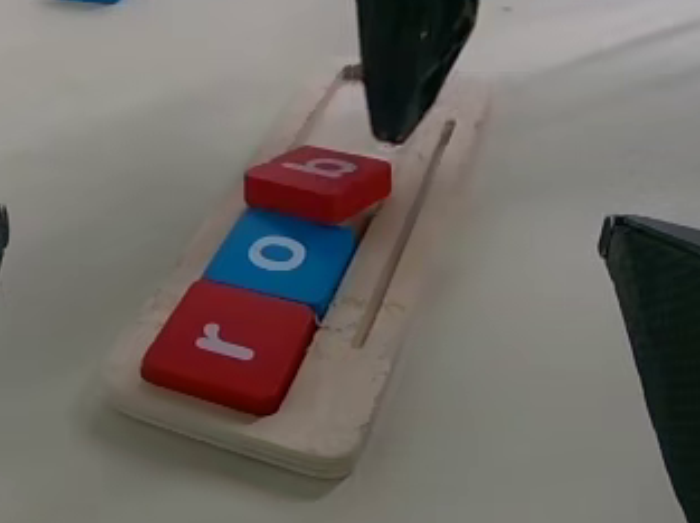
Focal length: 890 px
Q1. Based on the photo, is the blue block near <280, 258> too wide to grip with fingers that open to 7 centimetres?
A1. no

Q2. How do I get the red block near <231, 347> to the location of the blue block near <280, 258>? Answer in camera directions: left/right, up/down, forward/back. Report lengths in centimetres. No need to be exact. Positive means right and up and forward.
A2. 1, 2, 3

Q3. Quick check: is the red block near <231, 347> less than 4.5 centimetres wide?
A3. yes

